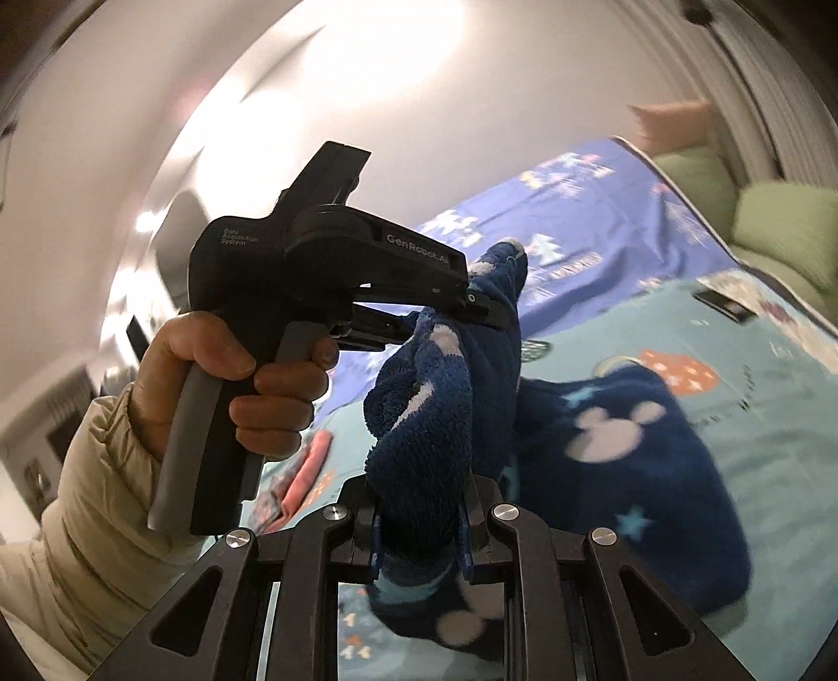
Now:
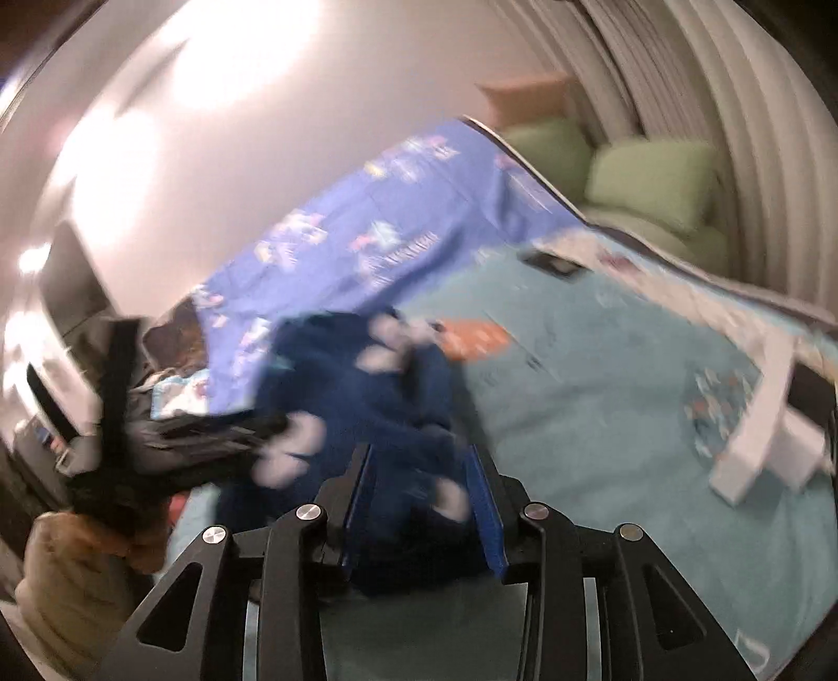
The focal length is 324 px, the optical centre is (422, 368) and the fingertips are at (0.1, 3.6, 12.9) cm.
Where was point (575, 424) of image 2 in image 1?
[784, 470]
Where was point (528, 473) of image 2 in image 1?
[755, 514]
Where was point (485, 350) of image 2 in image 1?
[699, 385]
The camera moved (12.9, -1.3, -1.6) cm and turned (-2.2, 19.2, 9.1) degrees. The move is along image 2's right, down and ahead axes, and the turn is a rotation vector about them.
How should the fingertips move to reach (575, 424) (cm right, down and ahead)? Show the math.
In image 1: (784, 470)
Lens distortion: too large to triangulate
Depth by eye ≈ 23.1 cm
Right of the camera ≈ 12.0 cm
Down from the camera ≈ 4.4 cm
Offset = (right, down, depth) − fingertips = (12.0, 4.4, 23.1) − (0.1, 3.6, 12.9) = (11.9, 0.8, 10.2) cm
If I closed now, would that point be between the fingertips? no
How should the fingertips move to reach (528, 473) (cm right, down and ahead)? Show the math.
In image 1: (755, 514)
Lens distortion: too large to triangulate
Depth by eye ≈ 21.1 cm
Right of the camera ≈ 7.5 cm
Down from the camera ≈ 7.4 cm
Offset = (right, down, depth) − fingertips = (7.5, 7.4, 21.1) − (0.1, 3.6, 12.9) = (7.4, 3.8, 8.2) cm
If I closed now, would that point be between the fingertips? no
